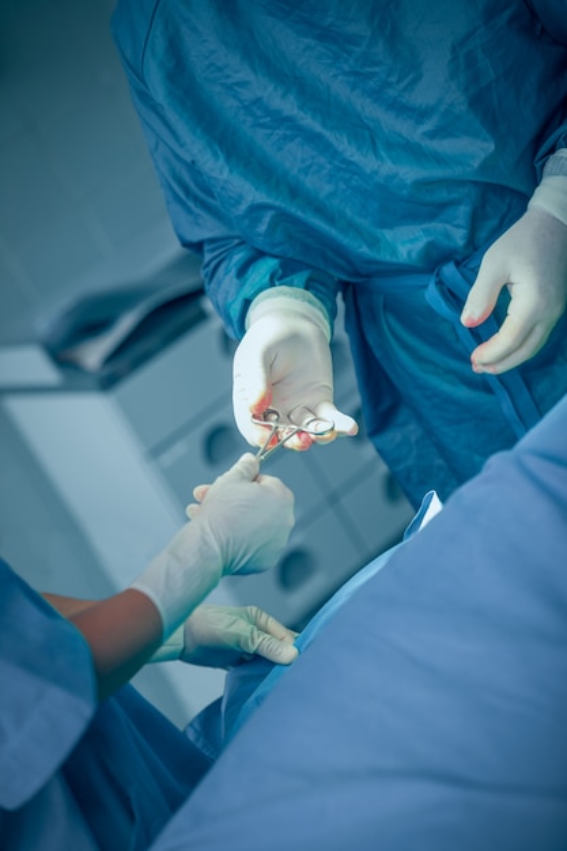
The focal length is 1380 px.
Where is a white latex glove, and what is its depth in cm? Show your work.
Location: (220, 540)
Edges: (155, 605), (279, 480)
Span in the image = sqrt((279 - 155)**2 + (605 - 480)**2) = 176 px
True span ~ 17.1 cm
Distance from the camera = focal length * true span / span in the image = 1380 * 17.1 / 176 = 134.1 cm
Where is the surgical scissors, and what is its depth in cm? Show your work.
Location: (287, 430)
Edges: (256, 424), (333, 423)
Span in the image = sqrt((333 - 256)**2 + (424 - 423)**2) = 77 px
True span ~ 8.4 cm
Distance from the camera = focal length * true span / span in the image = 1380 * 8.4 / 77 = 150.5 cm
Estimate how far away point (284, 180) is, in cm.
162.8
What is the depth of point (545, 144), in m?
1.55
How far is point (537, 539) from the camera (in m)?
1.11
